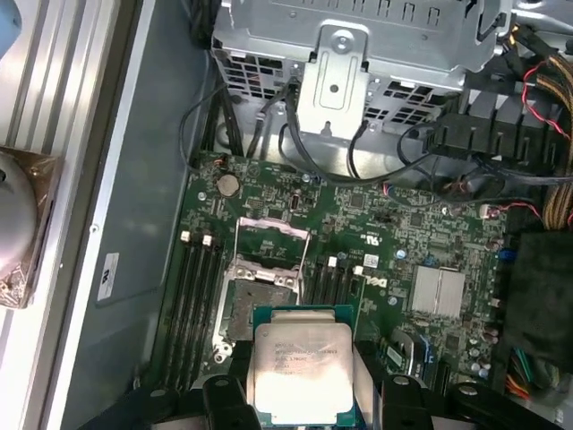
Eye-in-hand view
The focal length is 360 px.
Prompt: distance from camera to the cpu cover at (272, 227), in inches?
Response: ~13.3 in

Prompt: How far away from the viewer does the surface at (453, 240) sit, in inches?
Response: ~13.1 in

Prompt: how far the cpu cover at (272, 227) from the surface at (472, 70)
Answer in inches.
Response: ~7.9 in

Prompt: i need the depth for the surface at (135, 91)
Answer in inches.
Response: ~7.8 in

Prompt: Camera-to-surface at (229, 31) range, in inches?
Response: ~10.5 in

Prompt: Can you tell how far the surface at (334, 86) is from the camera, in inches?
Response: ~10.3 in

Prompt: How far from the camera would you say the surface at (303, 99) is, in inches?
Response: ~10.3 in

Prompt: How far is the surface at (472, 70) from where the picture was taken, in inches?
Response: ~9.0 in

